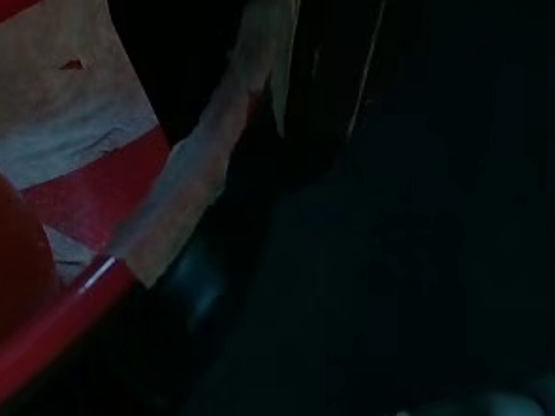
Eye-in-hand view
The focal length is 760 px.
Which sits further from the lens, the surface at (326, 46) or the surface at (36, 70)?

The surface at (36, 70).

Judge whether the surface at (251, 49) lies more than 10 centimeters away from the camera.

No.

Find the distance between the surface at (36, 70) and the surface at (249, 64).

About 7.7 centimeters.

